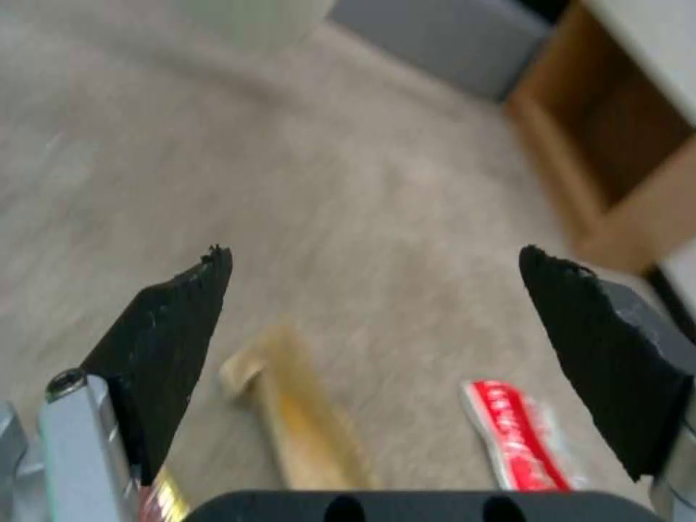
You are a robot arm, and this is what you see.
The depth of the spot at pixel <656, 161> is 872 millimeters.
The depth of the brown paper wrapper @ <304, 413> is 310 millimeters.
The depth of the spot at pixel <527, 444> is 427 millimeters.
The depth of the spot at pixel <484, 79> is 936 millimeters.
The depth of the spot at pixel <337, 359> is 395 millimeters.
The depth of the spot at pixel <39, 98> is 375 millimeters.
